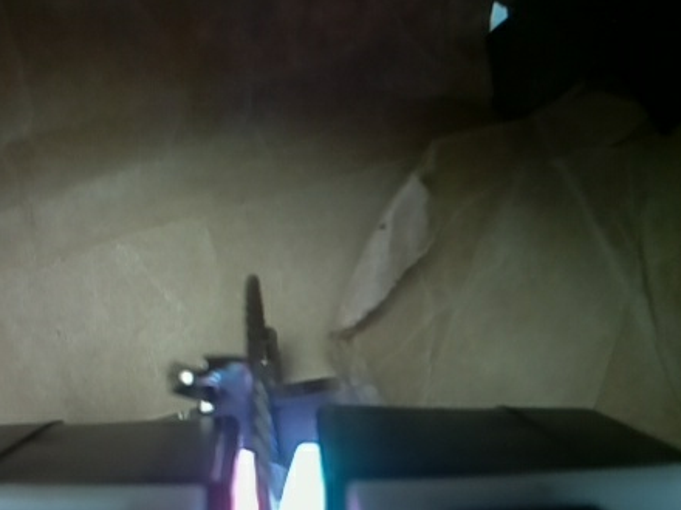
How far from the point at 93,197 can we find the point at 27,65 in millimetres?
23

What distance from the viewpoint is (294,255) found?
8.8 cm

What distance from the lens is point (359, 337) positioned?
0.280ft

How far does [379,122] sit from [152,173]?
0.043 meters

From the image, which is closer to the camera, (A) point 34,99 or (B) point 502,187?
(A) point 34,99

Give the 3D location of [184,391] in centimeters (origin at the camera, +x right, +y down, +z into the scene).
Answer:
(-2.4, 2.1, 7.7)

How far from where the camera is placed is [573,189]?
98 mm

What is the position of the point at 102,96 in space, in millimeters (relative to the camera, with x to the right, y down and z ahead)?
(-39, -27, 81)

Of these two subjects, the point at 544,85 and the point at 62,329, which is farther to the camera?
the point at 544,85

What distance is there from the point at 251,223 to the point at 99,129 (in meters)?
0.031

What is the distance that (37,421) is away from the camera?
0.231 feet

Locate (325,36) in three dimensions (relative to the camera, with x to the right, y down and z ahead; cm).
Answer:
(-0.2, -3.9, 9.3)

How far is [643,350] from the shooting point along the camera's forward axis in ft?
0.306

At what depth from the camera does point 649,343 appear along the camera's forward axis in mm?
94

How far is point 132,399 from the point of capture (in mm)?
75

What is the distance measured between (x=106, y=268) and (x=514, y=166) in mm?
75

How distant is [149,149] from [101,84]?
13mm

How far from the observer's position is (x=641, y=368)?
9.3 centimetres

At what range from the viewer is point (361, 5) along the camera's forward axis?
0.092 meters

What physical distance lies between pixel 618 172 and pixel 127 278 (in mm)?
86

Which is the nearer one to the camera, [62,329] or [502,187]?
[62,329]
